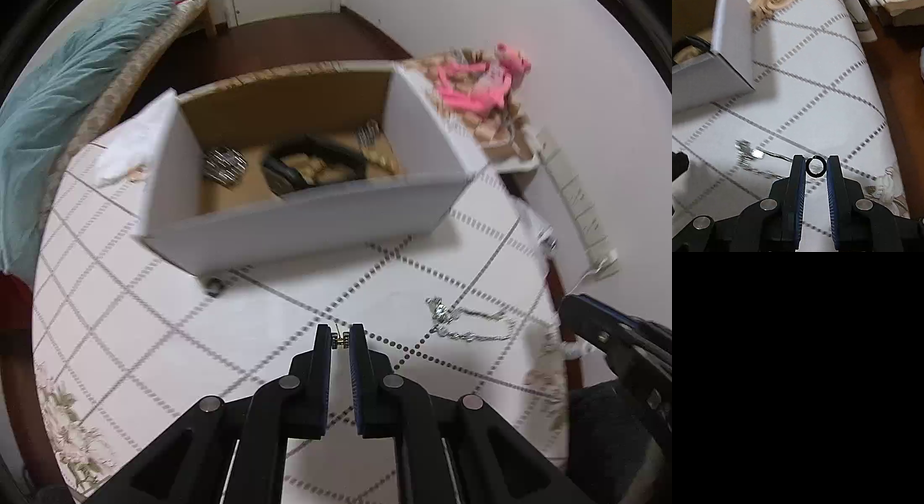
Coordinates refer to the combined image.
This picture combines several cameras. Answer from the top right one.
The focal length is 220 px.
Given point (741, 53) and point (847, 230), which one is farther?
point (741, 53)

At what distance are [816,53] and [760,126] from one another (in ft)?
0.291

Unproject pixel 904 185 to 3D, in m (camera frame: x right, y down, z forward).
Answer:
(0.295, 0.171, 0.547)

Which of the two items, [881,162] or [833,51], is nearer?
[881,162]

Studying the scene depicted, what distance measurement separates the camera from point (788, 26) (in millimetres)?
224

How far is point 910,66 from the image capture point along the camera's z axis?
62.2cm

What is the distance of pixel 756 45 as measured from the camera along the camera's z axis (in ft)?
0.745

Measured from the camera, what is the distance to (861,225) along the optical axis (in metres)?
0.070

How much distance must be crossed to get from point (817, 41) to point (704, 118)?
5.65 inches

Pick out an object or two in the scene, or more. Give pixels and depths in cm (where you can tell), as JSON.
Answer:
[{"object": "table", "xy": [817, 85], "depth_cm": 19.7}, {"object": "small black ring", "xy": [816, 165]}]

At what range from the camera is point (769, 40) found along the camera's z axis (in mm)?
225

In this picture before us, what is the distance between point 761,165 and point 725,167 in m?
0.038

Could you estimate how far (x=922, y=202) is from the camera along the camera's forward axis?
1.702 feet

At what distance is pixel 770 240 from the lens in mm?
67

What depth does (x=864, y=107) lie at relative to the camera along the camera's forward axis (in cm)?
18.0

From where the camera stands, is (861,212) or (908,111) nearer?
(861,212)

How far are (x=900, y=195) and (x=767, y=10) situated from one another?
0.807ft

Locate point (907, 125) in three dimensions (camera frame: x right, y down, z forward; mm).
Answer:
(318, 3, 585)
